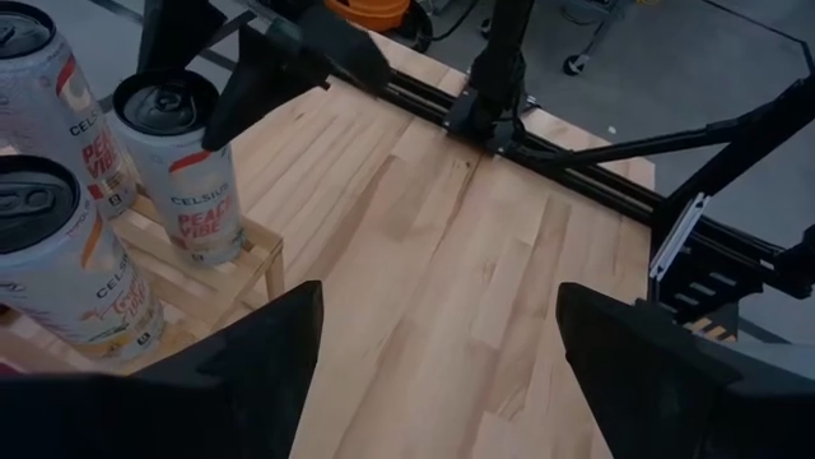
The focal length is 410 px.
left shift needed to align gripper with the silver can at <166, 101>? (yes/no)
Yes.
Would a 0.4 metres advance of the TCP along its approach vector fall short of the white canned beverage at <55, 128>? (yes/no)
No.
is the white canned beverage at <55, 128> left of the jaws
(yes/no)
Yes.
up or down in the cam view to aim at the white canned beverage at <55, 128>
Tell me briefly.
Needs to go up.
